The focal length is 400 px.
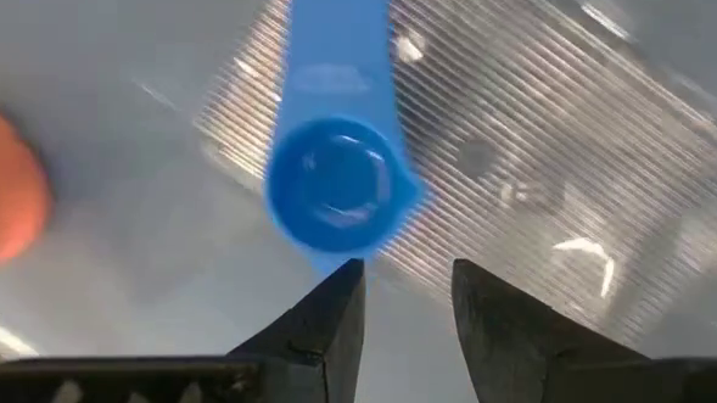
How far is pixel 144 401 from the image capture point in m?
0.036

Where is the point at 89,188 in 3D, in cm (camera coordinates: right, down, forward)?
(-12.3, -0.6, 18.4)

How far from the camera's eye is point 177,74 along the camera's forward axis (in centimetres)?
16.5

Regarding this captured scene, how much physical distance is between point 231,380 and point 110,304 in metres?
0.202

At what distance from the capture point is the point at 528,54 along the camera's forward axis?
0.463 ft

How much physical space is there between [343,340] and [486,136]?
109 millimetres

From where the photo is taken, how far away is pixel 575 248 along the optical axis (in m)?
0.156

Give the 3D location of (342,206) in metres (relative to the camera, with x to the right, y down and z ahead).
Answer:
(-0.006, 0.002, 0.154)

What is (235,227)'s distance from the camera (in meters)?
0.178

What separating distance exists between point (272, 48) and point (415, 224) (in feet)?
0.299

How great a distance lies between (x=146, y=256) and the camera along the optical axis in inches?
7.43

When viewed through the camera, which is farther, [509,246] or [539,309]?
[509,246]

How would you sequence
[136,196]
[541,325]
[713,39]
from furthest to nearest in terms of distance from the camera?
[136,196] → [713,39] → [541,325]

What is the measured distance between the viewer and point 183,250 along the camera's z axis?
0.185 m

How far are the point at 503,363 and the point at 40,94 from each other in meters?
0.211

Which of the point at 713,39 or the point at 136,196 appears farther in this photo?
the point at 136,196

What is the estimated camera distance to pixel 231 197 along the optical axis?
17.5 centimetres
